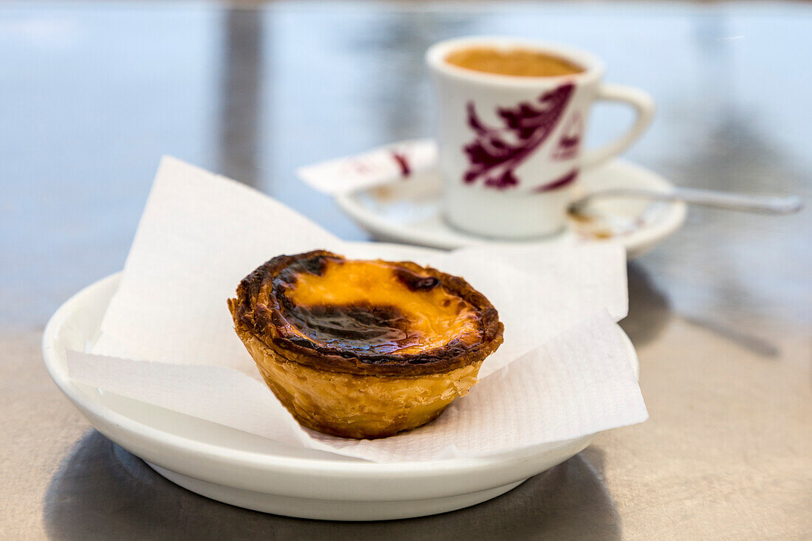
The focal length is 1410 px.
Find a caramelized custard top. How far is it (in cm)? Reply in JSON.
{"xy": [371, 307], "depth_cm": 39.8}
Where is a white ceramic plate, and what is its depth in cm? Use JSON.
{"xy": [277, 462], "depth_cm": 33.0}
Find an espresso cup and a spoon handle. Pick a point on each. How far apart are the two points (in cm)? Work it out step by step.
Espresso cup: pixel (520, 136), depth ≈ 54.1 cm
Spoon handle: pixel (714, 199), depth ≈ 54.0 cm
Difference across the image ≈ 7.8 cm
Depth difference = 54.1 - 54.0 = 0.1 cm
Distance = √(difference across the image² + depth difference²) = √(7.8² + 0.1²) = 7.8 cm
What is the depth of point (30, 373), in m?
0.423
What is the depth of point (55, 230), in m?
0.530
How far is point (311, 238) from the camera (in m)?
0.448
